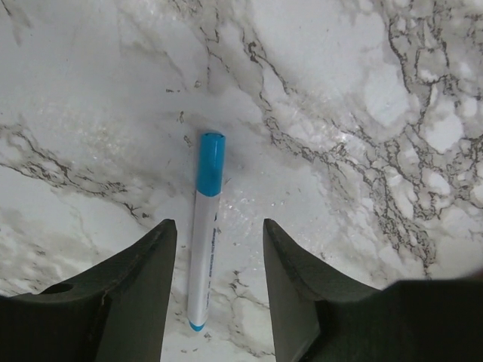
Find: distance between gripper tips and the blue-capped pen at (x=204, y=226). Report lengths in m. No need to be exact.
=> 0.03 meters.
